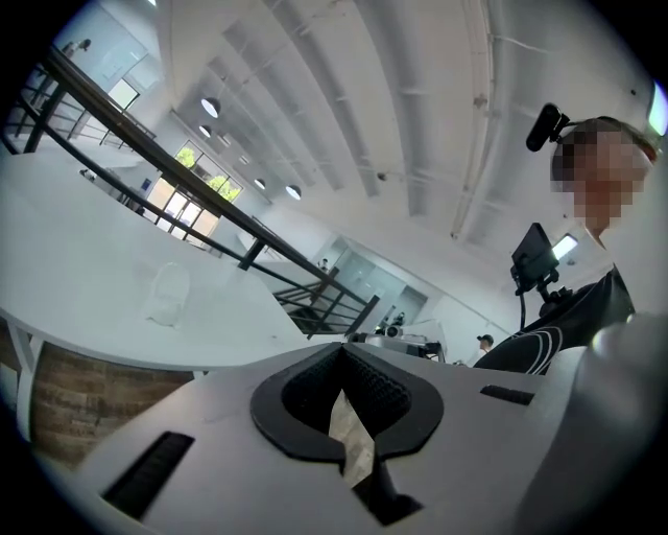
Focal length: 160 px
how far away is the point at (228, 243) from the point at (427, 305)
Report lengths in feet. Leave out the unit. 33.0
Estimate, in the real 3D scene, the distance from the point at (216, 152) to the point at (463, 346). Report lengths in feet. Leave out the unit. 39.3
In terms of distance to the camera, which is greater: the point at (427, 305) or the point at (463, 346)? point at (427, 305)
Tell me the distance between the camera and the point at (359, 205). Report lengths in feet. Leave out the unit. 20.0
From the point at (359, 205), how far is the point at (307, 153) (feet)? Leave out the unit. 9.7
Which of the point at (228, 243) and the point at (307, 153) is at the front, depth-wise? point at (307, 153)
Is it the case that the point at (259, 291) lies farther from the camera than the point at (216, 152)? (yes/no) No.
